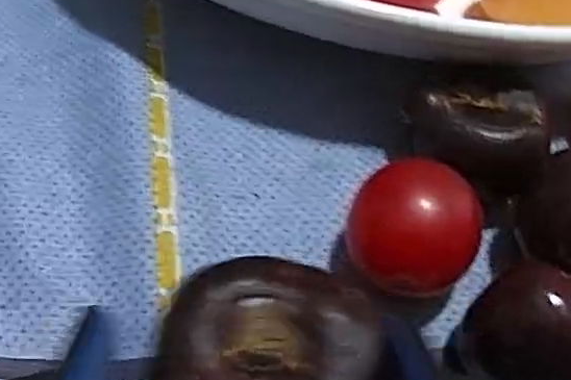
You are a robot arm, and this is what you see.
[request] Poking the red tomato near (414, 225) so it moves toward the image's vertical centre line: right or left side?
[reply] right
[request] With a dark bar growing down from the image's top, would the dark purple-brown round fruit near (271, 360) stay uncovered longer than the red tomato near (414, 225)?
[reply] yes
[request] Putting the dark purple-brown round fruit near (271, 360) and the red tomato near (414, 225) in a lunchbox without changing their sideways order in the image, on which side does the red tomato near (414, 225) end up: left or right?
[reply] right
